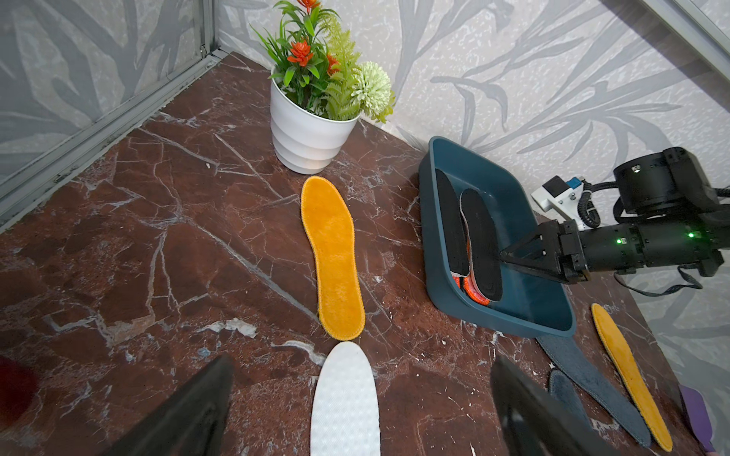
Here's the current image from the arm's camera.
How far ahead of the fingertips, in the direction they point, is the white textured insole? I need it in m.
0.087 meters.

Please report the up or down distance, in the wrist camera image, between the gripper's pointing line and the flower pot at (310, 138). I need it in m.
Up: 0.032 meters.

How big a vertical shift, in the end effector's frame, aims the gripper at the white textured insole? I need it in m.
Down: 0.190 meters.

What distance separates the flower pot from the camera? I need it in m.
0.344 meters.

Side offset from my fingertips to the flower pot? I need it in m.
Left: 0.071 meters.

